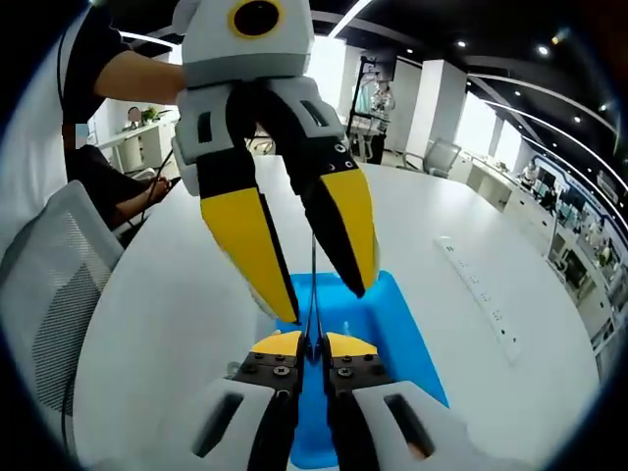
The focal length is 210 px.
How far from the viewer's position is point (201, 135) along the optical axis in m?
0.070

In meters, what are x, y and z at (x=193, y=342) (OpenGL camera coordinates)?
(-0.123, -0.105, -0.166)

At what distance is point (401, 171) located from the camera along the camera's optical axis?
0.724 m

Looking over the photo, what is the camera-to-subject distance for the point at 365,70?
1364 mm

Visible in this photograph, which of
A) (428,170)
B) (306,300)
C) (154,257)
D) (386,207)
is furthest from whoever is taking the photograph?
(428,170)

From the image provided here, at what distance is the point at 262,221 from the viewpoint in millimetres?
70

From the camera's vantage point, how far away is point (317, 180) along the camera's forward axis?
8.2 centimetres

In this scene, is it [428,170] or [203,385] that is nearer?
[203,385]

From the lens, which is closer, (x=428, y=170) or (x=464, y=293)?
(x=464, y=293)

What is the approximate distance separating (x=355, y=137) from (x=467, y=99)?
11.681 ft

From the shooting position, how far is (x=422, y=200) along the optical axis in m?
0.521

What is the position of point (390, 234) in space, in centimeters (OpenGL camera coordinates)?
(13.8, 1.1, -36.6)

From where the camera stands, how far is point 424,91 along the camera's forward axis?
2910 millimetres

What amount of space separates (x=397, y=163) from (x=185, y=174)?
4049mm

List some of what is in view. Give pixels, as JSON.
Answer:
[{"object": "tweezers", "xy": [313, 285]}]

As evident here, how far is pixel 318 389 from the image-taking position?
0.495 feet

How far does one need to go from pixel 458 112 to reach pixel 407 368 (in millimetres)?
4837

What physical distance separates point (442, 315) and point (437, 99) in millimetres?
4275
